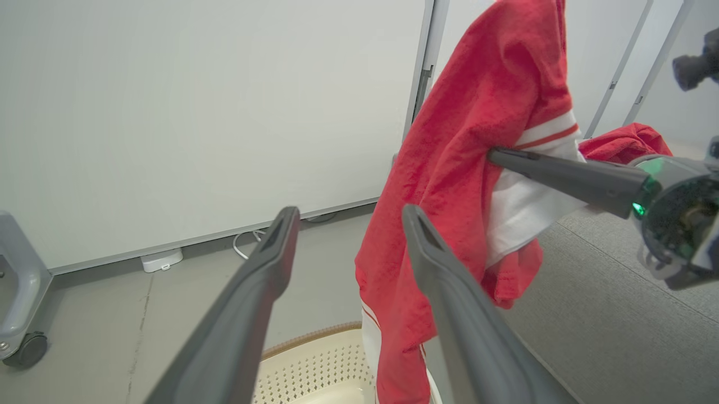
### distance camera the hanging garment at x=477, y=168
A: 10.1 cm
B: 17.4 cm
B

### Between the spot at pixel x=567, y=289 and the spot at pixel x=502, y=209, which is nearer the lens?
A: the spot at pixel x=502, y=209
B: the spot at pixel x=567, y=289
A

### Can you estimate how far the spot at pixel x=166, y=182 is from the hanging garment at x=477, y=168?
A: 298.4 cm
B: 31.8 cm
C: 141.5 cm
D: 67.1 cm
D

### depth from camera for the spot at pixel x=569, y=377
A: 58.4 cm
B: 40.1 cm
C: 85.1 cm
B

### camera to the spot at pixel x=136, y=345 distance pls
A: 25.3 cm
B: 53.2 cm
B

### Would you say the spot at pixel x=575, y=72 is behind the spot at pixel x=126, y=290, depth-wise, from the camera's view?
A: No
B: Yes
B

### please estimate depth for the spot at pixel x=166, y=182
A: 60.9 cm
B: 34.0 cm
A

